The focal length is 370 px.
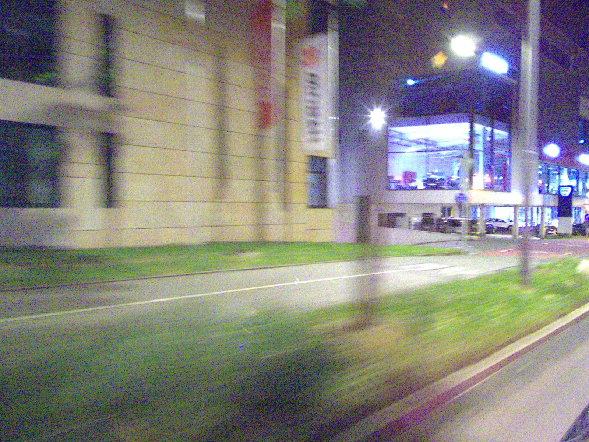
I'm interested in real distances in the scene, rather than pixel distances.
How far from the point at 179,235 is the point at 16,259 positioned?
5.95m

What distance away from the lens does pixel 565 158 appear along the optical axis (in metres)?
35.3

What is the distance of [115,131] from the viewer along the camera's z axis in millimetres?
11573

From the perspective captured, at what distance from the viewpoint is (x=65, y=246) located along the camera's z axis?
33.9ft

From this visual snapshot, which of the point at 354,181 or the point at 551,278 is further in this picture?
the point at 354,181

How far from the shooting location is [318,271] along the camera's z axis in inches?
337

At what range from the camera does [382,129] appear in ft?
12.9

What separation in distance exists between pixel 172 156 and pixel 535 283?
11.0m

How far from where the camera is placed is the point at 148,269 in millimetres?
7571

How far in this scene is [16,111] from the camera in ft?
33.2

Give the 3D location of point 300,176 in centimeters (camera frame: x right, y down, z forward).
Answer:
(28, -187, 1590)

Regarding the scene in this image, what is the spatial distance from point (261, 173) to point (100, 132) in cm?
569

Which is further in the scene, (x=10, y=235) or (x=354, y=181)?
(x=354, y=181)

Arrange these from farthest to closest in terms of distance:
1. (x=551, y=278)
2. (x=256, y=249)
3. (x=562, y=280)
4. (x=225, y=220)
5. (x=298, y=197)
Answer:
(x=298, y=197) > (x=225, y=220) > (x=256, y=249) > (x=551, y=278) > (x=562, y=280)

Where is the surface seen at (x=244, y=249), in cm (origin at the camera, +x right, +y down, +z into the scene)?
(-130, 72, 971)

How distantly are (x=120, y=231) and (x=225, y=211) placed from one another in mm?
3640

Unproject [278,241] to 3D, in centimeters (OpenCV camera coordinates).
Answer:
(-57, 70, 1336)

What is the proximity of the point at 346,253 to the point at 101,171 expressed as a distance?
26.9 ft

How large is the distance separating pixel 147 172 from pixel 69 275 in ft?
19.6

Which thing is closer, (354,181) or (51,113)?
(51,113)

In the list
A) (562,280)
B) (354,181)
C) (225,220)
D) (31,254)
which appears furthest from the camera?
(354,181)

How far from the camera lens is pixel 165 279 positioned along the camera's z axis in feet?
23.6

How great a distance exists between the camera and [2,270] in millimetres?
6485
